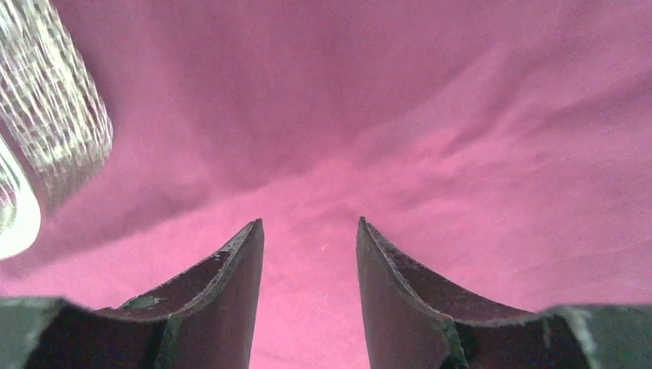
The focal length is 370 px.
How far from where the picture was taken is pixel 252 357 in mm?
228

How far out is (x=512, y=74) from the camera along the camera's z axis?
153 millimetres

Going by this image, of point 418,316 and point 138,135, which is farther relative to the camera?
point 138,135

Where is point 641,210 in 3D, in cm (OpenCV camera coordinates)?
(14.3, 1.2, 17.2)

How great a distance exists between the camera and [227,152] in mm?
174

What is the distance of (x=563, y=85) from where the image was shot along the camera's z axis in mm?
153

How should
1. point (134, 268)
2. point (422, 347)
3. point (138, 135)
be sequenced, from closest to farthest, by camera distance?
1. point (422, 347)
2. point (138, 135)
3. point (134, 268)

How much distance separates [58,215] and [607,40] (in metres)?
0.267

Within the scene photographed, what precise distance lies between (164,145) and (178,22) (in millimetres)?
56

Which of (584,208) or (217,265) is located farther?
(584,208)

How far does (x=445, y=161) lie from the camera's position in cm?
16.9

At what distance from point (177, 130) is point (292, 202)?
0.208 feet

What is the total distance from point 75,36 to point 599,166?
23.5 cm

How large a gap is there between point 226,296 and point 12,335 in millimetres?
51

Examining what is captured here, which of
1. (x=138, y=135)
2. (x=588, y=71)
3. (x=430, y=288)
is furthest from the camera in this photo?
(x=138, y=135)

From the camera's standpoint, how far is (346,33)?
15.0 cm

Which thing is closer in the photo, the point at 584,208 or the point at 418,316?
the point at 418,316

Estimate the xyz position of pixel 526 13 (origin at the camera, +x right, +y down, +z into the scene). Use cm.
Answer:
(7.6, -6.5, 14.3)

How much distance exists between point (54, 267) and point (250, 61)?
17.0 centimetres

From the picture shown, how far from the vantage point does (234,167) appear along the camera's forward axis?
0.581ft

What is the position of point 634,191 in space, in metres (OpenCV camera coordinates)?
(0.137, 0.003, 0.169)

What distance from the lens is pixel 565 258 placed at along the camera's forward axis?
7.27 inches

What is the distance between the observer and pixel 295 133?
0.553 ft
